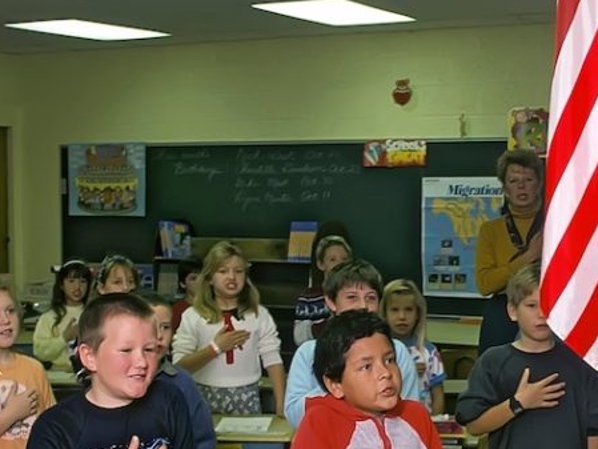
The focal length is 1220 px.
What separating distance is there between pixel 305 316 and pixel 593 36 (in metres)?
3.50

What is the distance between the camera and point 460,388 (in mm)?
5851

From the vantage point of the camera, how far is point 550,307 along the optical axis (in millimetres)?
2211

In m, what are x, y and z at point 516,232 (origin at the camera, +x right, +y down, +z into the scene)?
(0.95, 0.04, 5.40)

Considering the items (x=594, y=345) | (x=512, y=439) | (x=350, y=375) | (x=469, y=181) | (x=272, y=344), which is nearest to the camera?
(x=594, y=345)

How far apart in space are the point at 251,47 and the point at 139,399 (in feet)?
20.3

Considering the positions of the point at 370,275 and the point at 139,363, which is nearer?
the point at 139,363

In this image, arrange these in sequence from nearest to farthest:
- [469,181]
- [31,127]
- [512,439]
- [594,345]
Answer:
[594,345] < [512,439] < [469,181] < [31,127]

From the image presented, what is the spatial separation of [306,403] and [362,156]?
5283 mm

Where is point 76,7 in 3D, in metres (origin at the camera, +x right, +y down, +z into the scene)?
(-1.23, -1.20, 6.69)

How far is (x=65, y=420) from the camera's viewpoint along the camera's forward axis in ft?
8.33

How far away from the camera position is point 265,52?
8529mm

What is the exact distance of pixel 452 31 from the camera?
7.95m

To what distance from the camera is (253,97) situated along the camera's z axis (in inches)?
339

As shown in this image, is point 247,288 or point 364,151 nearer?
point 247,288

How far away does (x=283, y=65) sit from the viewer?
8487 millimetres

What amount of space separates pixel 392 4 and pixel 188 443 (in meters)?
4.51

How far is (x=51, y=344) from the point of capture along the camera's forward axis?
615 cm

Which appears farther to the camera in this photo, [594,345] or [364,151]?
[364,151]

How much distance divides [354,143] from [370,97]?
32 centimetres

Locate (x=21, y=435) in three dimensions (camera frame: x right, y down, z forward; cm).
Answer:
(-81, 61, 350)

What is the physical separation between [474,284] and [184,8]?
2.64 meters

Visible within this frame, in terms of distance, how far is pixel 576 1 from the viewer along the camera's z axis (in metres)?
2.22
